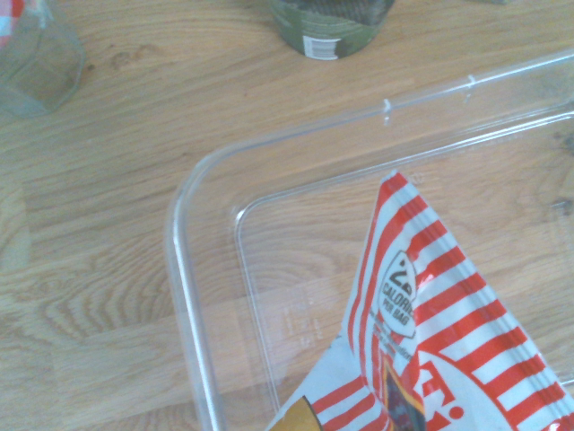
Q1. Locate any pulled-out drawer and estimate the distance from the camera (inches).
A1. The camera can't see the pulled-out drawer from here.

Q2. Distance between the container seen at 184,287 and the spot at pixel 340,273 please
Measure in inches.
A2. Just about 3.7 inches.

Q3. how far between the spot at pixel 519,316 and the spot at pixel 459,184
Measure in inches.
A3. 3.2 inches

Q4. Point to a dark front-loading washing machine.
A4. I can't tell, because I don't see any dark front-loading washing machine.

